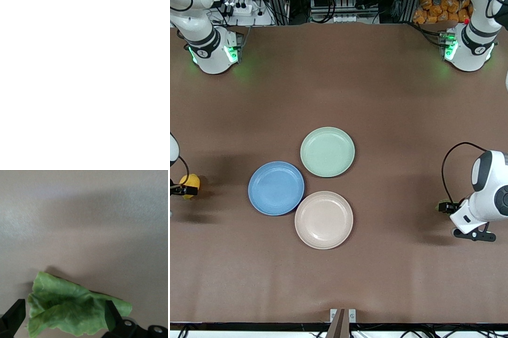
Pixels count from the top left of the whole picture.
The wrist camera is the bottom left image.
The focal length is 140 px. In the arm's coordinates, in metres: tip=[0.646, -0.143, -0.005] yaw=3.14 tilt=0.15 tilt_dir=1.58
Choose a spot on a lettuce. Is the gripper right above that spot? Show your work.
Lettuce: at (72, 310)
Spot straight below the gripper: (65, 306)
Error right in the picture ≈ 0.010 m
Error up in the picture ≈ 0.008 m, ignoring height (the point only appears below the landing spot because of the viewpoint)
Picture right, in the arm's axes = (cos(yaw), sin(yaw)) = (cos(3.14), sin(3.14)) = (-1.000, 0.002)
Picture up, in the arm's axes = (-sin(yaw), cos(yaw)) = (-0.002, -1.000)
Move = error right * picture right + error up * picture up = 0.010 * (-1.000, 0.002) + 0.008 * (-0.002, -1.000) = (-0.010, -0.008) m
Goal = tip + move = (0.646, -0.143) + (-0.010, -0.008) = (0.636, -0.151) m
Distance to move = sqrt((-0.010)^2 + (-0.008)^2) = 0.013 m
Lined up (within 0.02 m)? 0.013 < 0.02, so yes
